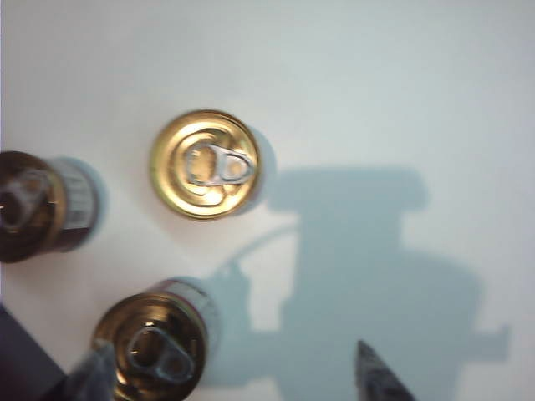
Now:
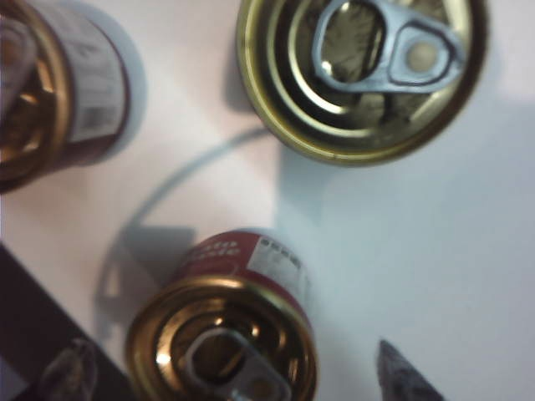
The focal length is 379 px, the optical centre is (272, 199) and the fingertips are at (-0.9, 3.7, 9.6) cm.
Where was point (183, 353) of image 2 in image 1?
[125, 347]
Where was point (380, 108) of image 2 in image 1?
[221, 192]
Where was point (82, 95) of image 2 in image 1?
[71, 204]
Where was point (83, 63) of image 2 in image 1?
[72, 188]
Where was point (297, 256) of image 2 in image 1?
[204, 292]
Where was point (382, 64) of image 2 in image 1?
[218, 172]
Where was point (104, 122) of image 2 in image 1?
[82, 219]
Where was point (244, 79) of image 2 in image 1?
[155, 185]
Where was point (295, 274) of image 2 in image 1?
[200, 298]
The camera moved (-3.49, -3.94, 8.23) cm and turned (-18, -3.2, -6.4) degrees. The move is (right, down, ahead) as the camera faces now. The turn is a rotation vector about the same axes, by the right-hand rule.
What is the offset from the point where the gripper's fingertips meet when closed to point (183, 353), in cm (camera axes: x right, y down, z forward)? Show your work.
Same point in image 1: (125, 347)
Lens distortion: small
With the camera's turn undone = (125, 347) rotated by (18, 3.2, 6.4) degrees = (149, 205)
Shift in y = 205 - 353 = -148 px
Pixels from centre = 205 - 199 = 6 px
Depth = (focal length * move down - pixels from centre * move ahead) / shift = (379 * (-3.94) - 6 * 8.23) / (-148) = (-1493.26 - 49.38) / (-148) = -1542.64 / (-148) = 10.4 cm
Right of the camera = (x - centre x) * depth / focal length = (183 - 272) * 10.4 / 379 = -2.4 cm
Down from the camera = (y - centre y) * depth / focal length = (353 - 199) * 10.4 / 379 = 4.2 cm
From the fingertips = (right, down, depth) - fingertips = (-2.4, 4.2, 10.4) - (-0.9, 3.7, 9.6) = (-1.5, 0.5, 0.8) cm
Between the fingers? yes
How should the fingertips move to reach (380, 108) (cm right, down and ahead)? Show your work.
Same point in image 1: (221, 192)
Lens distortion: small
With the camera's turn undone = (221, 192) rotated by (18, 3.2, 6.4) degrees = (248, 64)
Shift in x = 248 - 380 = -132 px
Pixels from centre = 248 - 272 = -24 px
Depth = (focal length * move right - pixels from centre * move ahead) / shift = (379 * (-3.49) - (-24) * 8.23) / (-132) = (-1322.71 - (-197.52)) / (-132) = -1125.19 / (-132) = 8.5 cm
Right of the camera = (x - centre x) * depth / focal length = (380 - 272) * 8.5 / 379 = 2.4 cm
Down from the camera = (y - centre y) * depth / focal length = (108 - 199) * 8.5 / 379 = -2.0 cm
From the fingertips = (right, down, depth) - fingertips = (2.4, -2.0, 8.5) - (-0.9, 3.7, 9.6) = (3.3, -5.7, -1.1) cm
Between the fingers? no
